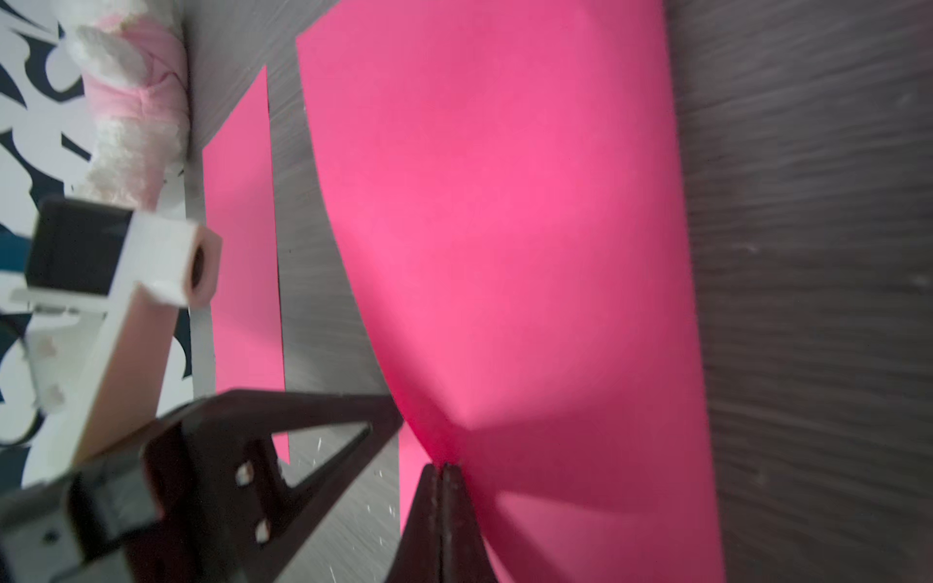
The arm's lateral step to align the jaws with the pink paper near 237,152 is 20.1 cm left.
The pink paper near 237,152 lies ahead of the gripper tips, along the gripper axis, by 26.4 cm.
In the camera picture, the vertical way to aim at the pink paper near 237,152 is up.
